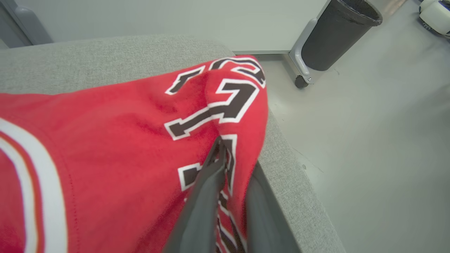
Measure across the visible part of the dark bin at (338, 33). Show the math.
True size ≈ 18.4 cm
Opposite edges: (322, 14), (350, 47)
Apparent size = √((350 − 322)² + (47 − 14)²) = 43 px
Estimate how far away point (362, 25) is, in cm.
65.1
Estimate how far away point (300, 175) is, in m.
0.209
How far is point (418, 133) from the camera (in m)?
0.709
